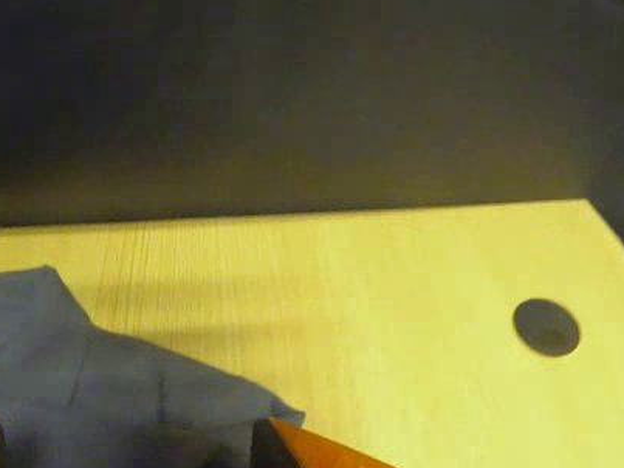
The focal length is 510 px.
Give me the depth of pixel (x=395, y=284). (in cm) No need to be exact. About 34 cm
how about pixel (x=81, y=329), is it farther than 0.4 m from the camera No
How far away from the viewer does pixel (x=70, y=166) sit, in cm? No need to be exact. About 28 cm
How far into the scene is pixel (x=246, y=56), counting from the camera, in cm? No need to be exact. About 24 cm
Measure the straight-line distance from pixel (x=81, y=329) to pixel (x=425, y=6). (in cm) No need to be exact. About 28 cm
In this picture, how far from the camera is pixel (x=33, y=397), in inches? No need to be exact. About 9 in
